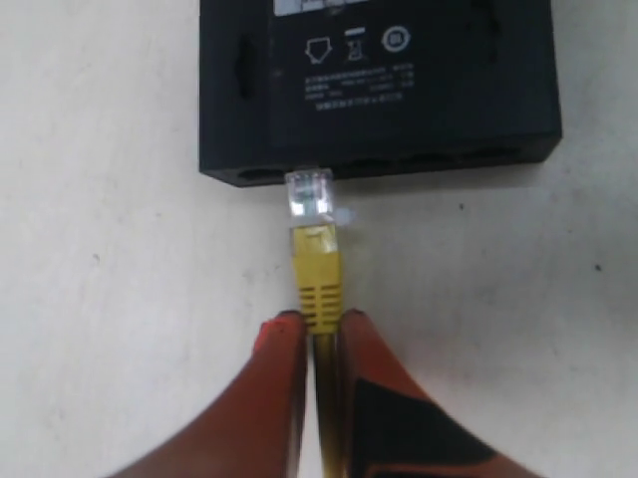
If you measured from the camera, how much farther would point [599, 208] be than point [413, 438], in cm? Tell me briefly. Point [599, 208] sits 4.3 cm further back.
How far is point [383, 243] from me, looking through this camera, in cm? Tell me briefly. Roughly 12.3 cm.
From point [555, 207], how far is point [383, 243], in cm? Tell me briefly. Straight line: 4.0 cm.
